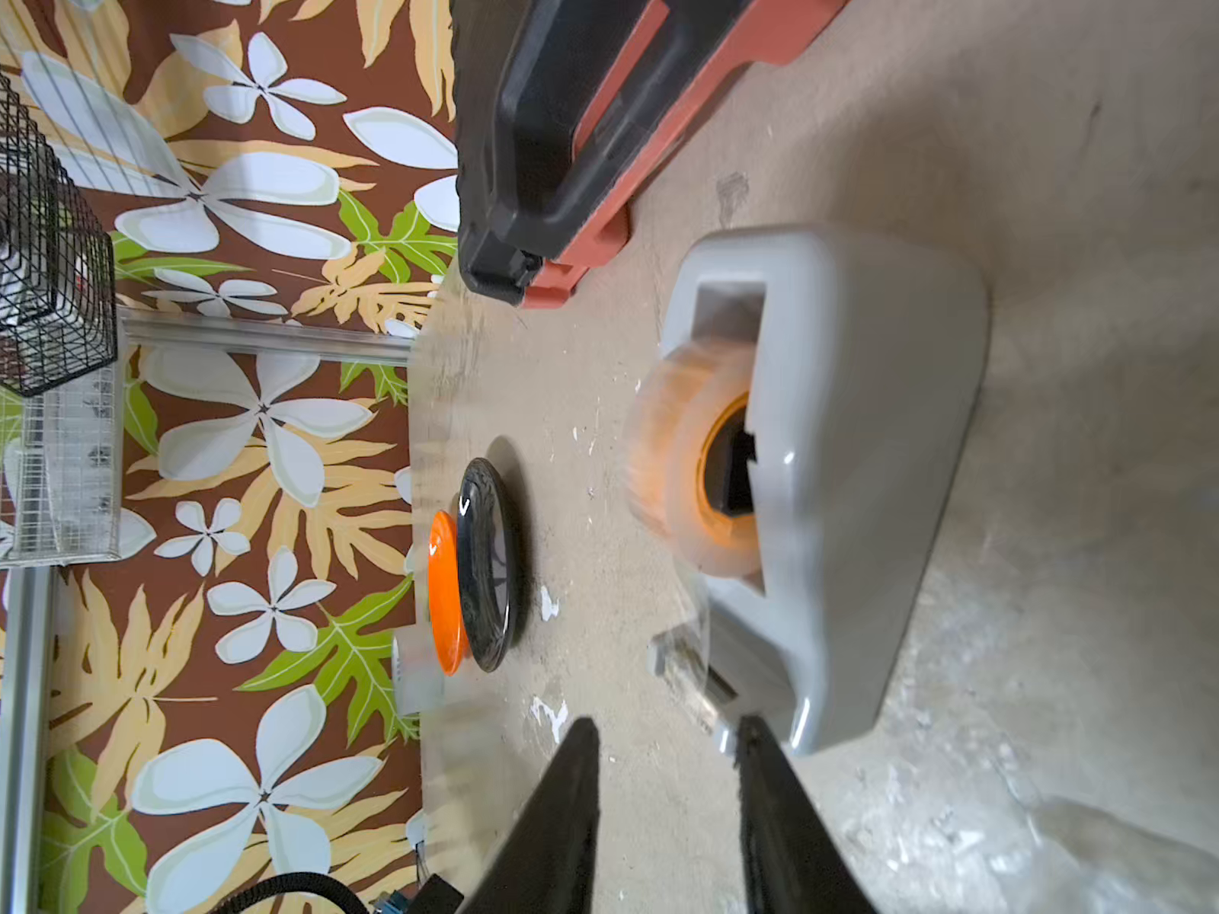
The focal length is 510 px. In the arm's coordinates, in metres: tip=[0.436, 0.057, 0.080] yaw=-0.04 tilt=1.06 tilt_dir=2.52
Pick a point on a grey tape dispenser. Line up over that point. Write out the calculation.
Grey tape dispenser: at (868, 474)
Spot straight below the gripper: (821, 694)
Offset right in the picture ≈ 0.018 m
Offset up in the picture ≈ 0.048 m
Picture right, in the arm's axes = (cos(yaw), sin(yaw)) = (cos(-0.04), sin(-0.04)) = (0.999, -0.040)
Picture up, in the arm's axes = (-sin(yaw), cos(yaw)) = (0.040, 0.999)
Move = offset right × picture right + offset up × picture up = 0.018 × (0.999, -0.040) + 0.048 × (0.040, 0.999) = (0.020, 0.047) m
Goal = tip + move = (0.436, 0.057) + (0.020, 0.047) = (0.456, 0.104) m
Length of the move = √(0.020² + 0.047²) = 0.051 m
Lined up before the move (within 0.02 m)? 0.051 ≥ 0.02, so no
